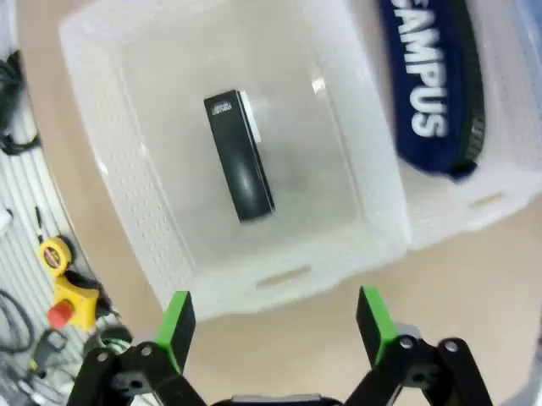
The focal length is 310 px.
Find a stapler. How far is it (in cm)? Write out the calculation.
Position in the image: (239, 156)
Opposite edges: (221, 94), (258, 218)
Apparent size = sqrt((258 - 221)^2 + (218 - 94)^2) = 129 px
Physical size: about 10.8 cm
Distance = focal length * physical size / apparent size = 310 * 10.8 / 129 = 26.0 cm
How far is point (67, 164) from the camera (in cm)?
28.8
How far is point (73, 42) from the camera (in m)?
0.19
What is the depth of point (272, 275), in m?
0.27
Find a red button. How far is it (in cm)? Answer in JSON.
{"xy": [63, 309], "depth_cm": 39.5}
